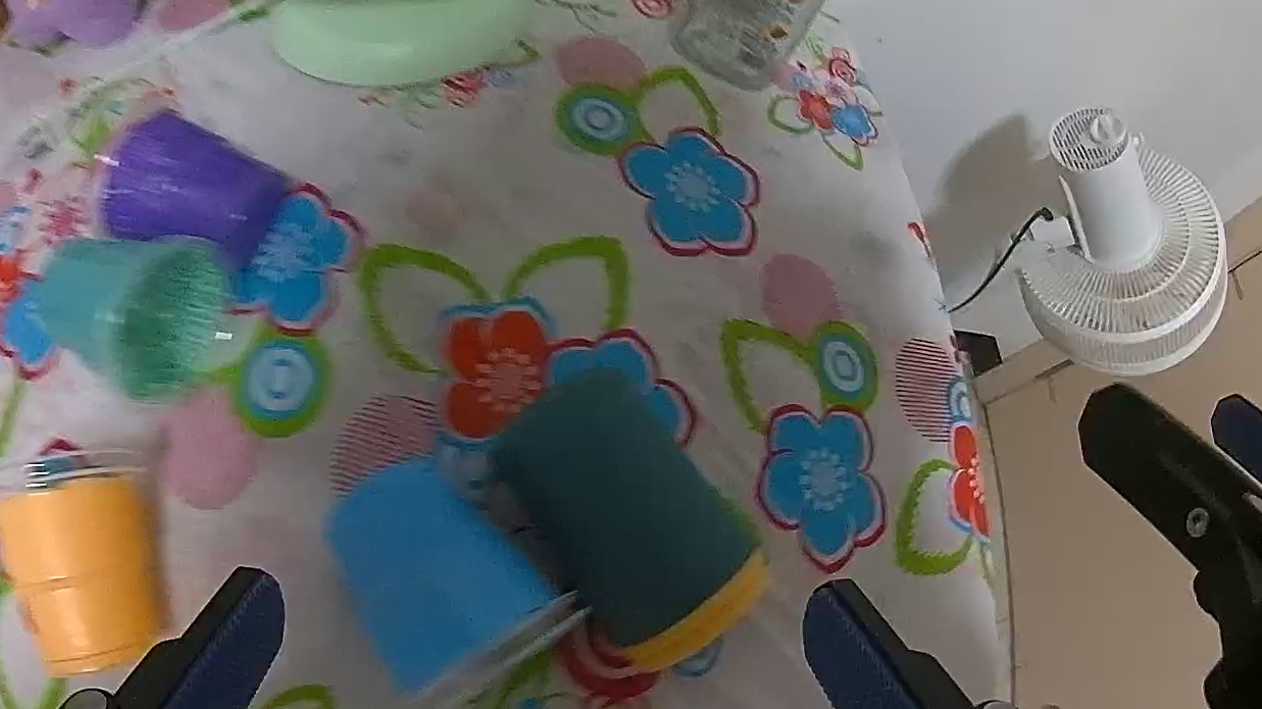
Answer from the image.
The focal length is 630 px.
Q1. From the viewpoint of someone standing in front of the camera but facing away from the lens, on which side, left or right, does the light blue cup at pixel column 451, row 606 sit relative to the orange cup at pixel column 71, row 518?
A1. right

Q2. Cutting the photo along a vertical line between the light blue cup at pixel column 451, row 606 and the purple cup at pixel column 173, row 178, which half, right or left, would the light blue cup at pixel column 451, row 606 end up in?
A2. right

